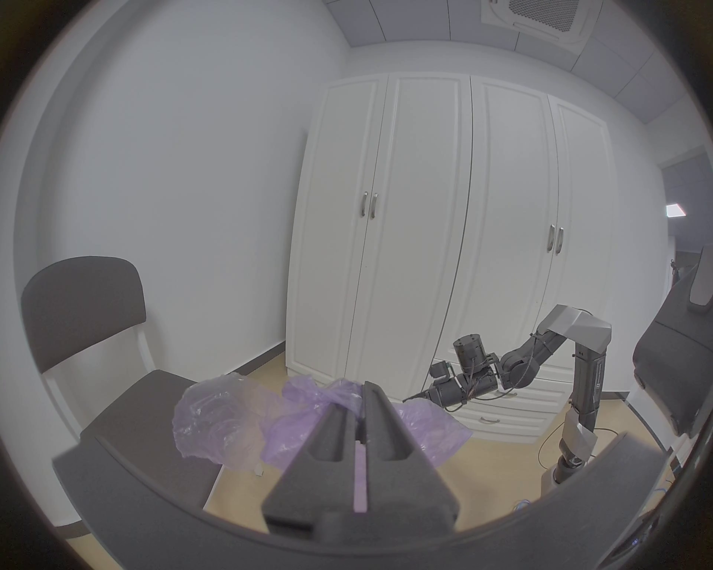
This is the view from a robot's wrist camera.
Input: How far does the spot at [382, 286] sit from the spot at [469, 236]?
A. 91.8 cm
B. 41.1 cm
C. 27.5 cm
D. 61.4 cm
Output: B
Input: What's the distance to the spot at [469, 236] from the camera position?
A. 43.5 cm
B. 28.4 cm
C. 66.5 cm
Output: C
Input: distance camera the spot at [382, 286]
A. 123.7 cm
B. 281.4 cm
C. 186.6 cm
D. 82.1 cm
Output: D
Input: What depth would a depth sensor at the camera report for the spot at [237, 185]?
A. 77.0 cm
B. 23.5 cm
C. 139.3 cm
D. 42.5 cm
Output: A
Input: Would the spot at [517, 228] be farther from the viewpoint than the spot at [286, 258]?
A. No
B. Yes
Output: A
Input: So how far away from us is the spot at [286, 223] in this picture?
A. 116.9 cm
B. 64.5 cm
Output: A
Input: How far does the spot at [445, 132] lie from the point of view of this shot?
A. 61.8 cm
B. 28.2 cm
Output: A
